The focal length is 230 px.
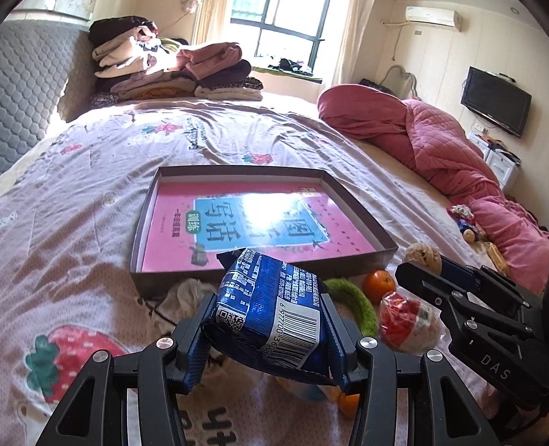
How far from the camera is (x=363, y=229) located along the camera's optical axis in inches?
12.85

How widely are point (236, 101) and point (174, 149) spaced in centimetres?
79.9

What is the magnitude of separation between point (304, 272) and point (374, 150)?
0.829m

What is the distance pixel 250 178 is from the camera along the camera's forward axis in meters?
0.395

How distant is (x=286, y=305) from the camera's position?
95mm

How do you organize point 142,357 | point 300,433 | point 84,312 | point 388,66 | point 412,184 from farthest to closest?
point 388,66 → point 412,184 → point 84,312 → point 300,433 → point 142,357

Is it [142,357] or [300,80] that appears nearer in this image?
[142,357]

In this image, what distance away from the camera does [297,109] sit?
42.28 inches

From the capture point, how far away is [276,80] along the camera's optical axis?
8.292ft

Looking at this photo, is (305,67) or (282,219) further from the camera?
(305,67)

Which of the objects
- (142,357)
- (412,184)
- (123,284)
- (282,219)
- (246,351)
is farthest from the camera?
(412,184)

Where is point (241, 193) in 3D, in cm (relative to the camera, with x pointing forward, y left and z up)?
(35.9, 5.2, 4.7)

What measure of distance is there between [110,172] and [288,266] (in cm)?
40.1

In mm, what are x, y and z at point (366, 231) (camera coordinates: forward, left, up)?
(321, -136, -11)

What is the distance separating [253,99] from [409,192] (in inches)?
39.28

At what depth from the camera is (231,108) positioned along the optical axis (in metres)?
0.804

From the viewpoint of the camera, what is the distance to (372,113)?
0.803m

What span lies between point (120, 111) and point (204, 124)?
0.406 metres

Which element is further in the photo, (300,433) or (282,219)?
(282,219)

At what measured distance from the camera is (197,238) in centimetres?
25.9

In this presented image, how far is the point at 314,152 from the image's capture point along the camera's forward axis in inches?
23.22

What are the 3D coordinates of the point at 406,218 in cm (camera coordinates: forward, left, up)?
(41.2, -26.9, 1.3)

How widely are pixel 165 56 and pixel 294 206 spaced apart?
134.2cm
